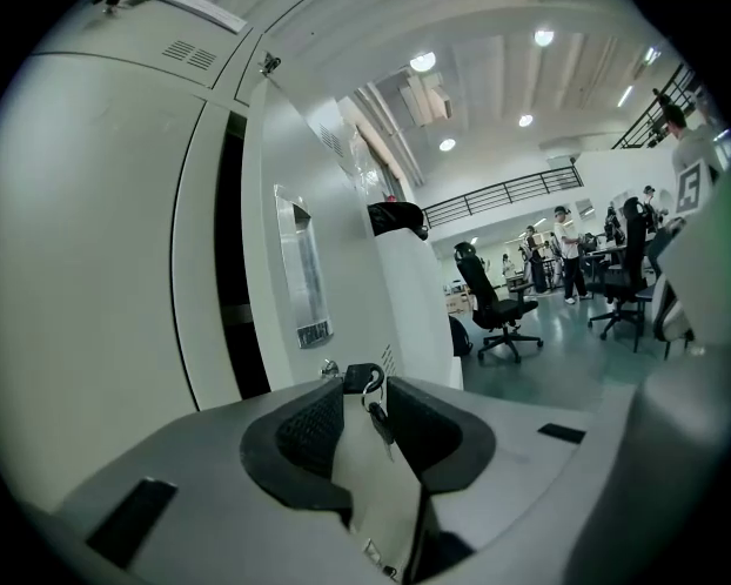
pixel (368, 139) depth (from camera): 149 inches
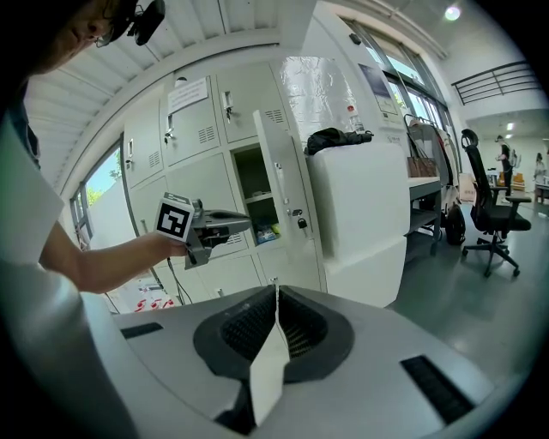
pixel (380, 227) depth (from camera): 21 inches
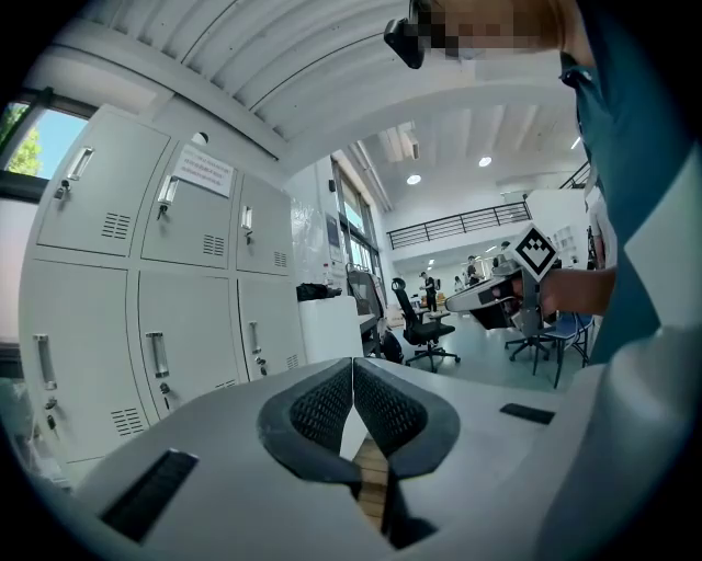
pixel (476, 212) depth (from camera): 226 inches
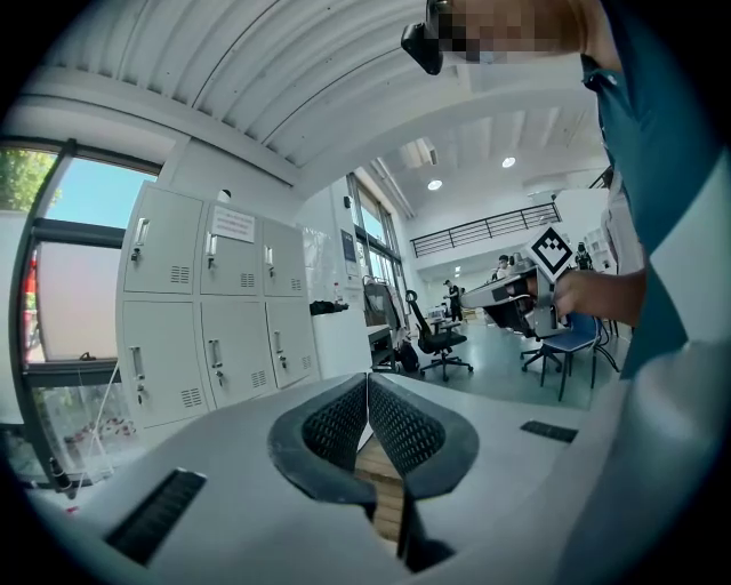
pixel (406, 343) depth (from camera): 105 inches
